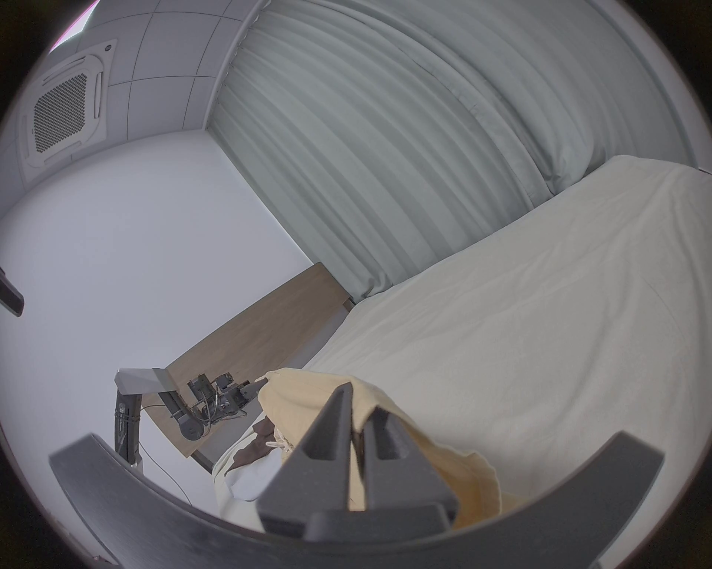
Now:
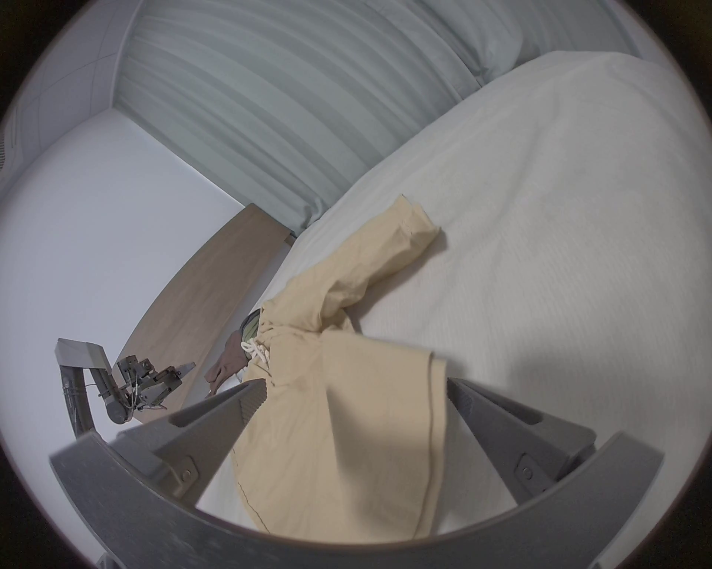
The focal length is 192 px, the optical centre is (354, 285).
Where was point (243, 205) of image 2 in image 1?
[312, 262]
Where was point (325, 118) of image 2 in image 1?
[406, 205]
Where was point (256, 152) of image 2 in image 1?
[335, 220]
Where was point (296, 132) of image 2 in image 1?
[376, 213]
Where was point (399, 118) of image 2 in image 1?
[474, 218]
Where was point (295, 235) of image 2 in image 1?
[354, 301]
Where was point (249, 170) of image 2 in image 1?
[325, 233]
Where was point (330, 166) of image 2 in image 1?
[402, 249]
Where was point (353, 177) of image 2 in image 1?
[421, 263]
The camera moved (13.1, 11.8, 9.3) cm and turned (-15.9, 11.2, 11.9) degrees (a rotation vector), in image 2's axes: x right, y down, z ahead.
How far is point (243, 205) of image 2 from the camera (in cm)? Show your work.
Same point in image 1: (312, 262)
Lens distortion: too large to triangulate
Depth by eye ≈ 129.6 cm
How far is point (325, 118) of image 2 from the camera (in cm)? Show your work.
Same point in image 1: (406, 205)
Lens distortion: too large to triangulate
Depth by eye ≈ 81.9 cm
